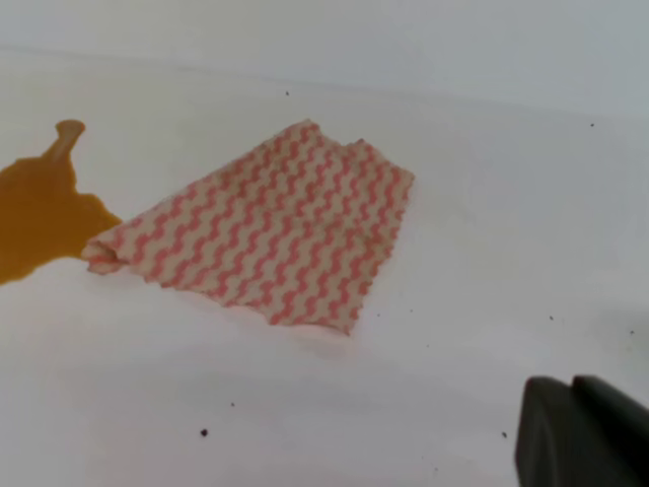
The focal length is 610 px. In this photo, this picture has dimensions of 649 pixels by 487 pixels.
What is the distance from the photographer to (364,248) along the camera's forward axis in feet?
1.34

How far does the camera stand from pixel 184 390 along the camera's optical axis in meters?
0.31

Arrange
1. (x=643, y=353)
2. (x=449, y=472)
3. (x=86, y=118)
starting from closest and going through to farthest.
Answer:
(x=449, y=472) < (x=643, y=353) < (x=86, y=118)

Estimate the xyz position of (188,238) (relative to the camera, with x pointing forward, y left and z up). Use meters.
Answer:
(0.391, 0.079, 0.014)

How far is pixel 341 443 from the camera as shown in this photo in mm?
298

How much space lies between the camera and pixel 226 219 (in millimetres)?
406

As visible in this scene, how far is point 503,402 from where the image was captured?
33.0 cm

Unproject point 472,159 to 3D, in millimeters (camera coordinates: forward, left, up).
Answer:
(529, -136, 87)

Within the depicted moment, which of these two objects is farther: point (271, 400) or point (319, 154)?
point (319, 154)

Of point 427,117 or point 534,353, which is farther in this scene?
point 427,117

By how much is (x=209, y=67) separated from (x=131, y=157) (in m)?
0.18

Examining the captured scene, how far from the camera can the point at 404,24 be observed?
57.8 centimetres

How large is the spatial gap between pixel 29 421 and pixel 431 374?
203mm

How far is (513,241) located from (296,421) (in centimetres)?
22.5

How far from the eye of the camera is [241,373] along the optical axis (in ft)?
1.06

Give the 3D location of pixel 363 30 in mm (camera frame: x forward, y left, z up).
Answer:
(583, -47, 217)

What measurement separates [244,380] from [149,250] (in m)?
0.11

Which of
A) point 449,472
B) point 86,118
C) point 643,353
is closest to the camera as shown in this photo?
point 449,472

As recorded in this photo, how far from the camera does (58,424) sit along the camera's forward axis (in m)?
0.29

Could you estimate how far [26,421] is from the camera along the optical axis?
0.946 feet

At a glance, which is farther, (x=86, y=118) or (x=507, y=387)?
(x=86, y=118)

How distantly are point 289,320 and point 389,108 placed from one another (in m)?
0.31

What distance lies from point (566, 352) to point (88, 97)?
0.43m
